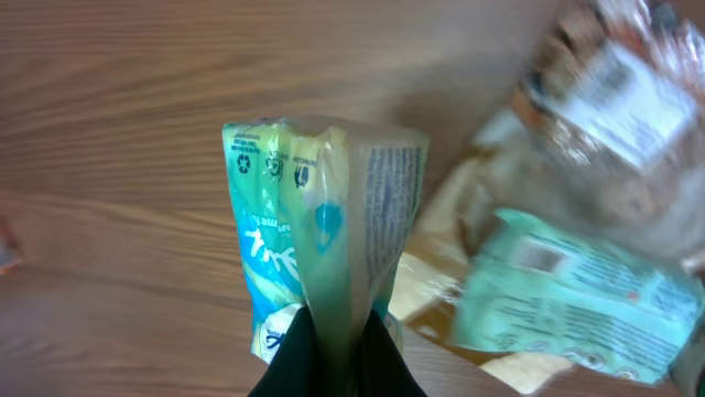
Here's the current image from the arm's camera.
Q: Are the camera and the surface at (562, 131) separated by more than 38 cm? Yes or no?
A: no
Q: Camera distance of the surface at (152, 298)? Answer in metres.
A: 0.322 m
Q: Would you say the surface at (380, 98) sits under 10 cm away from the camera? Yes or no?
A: no
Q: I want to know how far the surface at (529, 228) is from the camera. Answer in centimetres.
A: 17.2 cm
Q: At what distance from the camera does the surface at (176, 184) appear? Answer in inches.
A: 11.2 in
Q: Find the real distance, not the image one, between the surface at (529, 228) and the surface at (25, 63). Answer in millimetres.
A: 394 mm
